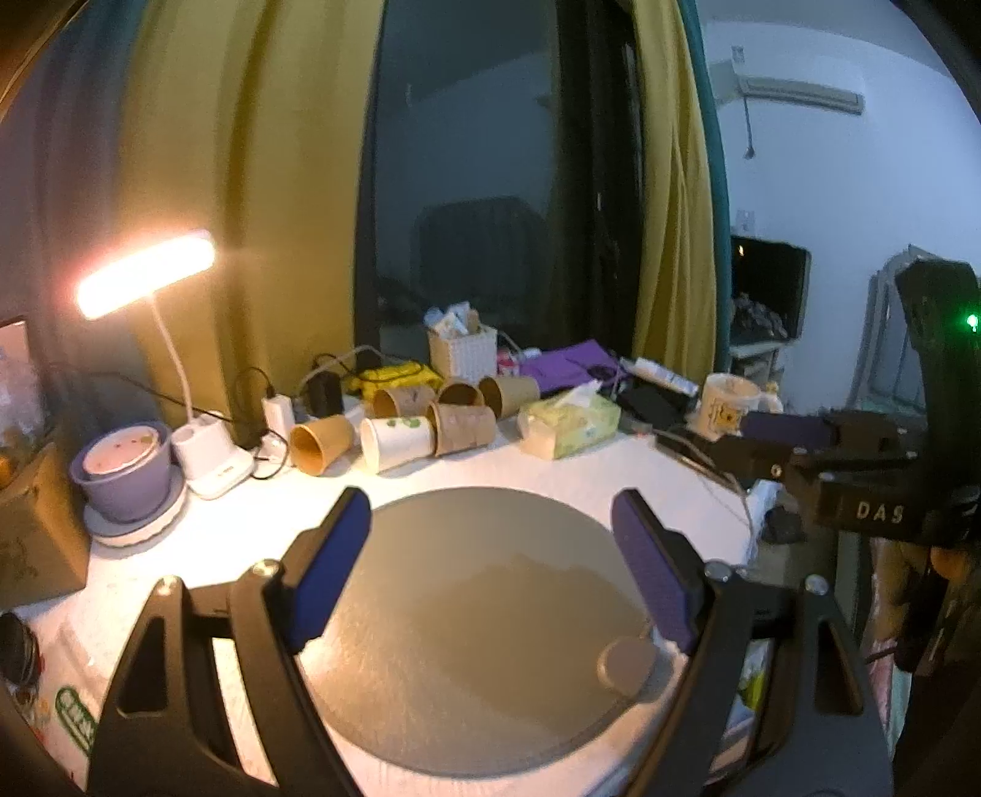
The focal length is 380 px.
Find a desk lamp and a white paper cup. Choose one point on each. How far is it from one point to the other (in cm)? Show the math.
Desk lamp: pixel (213, 463), depth ~ 40.8 cm
White paper cup: pixel (390, 441), depth ~ 44.2 cm
Difference across the image ~ 26.1 cm
Depth difference = 44.2 - 40.8 = 3.4 cm
Straight-line distance = sqrt(difference across the image**2 + depth difference**2) = sqrt(26.1**2 + 3.4**2) = 26.3 cm
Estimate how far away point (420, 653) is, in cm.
23.1
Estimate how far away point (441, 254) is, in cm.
79.0
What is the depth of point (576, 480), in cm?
44.4
